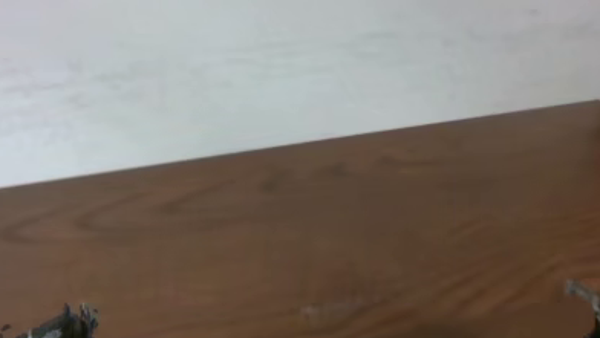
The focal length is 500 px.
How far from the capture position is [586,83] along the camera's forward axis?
754 millimetres

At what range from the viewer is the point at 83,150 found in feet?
2.295

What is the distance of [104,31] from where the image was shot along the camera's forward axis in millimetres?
615

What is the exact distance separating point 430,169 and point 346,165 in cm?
11.7

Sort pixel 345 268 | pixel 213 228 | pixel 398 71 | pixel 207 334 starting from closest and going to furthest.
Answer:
pixel 207 334, pixel 345 268, pixel 213 228, pixel 398 71

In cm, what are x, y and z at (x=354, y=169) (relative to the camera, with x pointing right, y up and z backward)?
(7.7, 0.0, -69.1)

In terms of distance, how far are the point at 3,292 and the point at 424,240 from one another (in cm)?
47.5

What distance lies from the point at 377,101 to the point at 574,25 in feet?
0.999

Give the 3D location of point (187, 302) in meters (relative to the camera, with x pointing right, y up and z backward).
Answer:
(-0.118, -0.140, -0.526)

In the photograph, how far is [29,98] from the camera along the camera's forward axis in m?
0.649

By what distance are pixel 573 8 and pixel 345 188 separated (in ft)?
1.355

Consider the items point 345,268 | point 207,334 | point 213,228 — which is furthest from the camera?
point 213,228

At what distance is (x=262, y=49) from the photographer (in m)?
0.655

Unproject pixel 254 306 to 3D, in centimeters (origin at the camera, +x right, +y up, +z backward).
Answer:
(-4.6, -14.3, -51.4)

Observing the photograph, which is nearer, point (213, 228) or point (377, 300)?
point (377, 300)

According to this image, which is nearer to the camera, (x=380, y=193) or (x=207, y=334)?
(x=207, y=334)

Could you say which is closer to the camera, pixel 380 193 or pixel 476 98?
pixel 380 193

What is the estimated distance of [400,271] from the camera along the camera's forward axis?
531 mm

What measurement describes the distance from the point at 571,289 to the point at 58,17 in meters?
0.644

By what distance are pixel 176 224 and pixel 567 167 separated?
52.1cm

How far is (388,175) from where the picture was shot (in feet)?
2.212

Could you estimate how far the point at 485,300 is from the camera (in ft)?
1.605

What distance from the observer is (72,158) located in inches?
27.75
